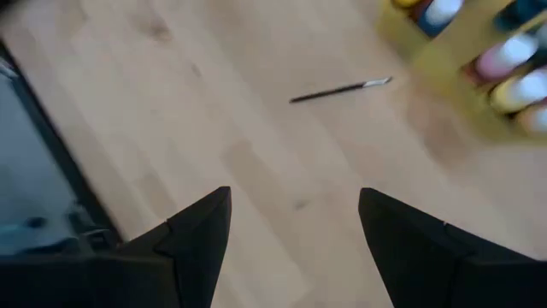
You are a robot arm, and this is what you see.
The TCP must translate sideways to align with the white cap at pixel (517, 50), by 23 cm right.
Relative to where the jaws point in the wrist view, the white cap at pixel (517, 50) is 5 cm up.
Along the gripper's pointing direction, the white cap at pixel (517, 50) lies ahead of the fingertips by 19 cm.
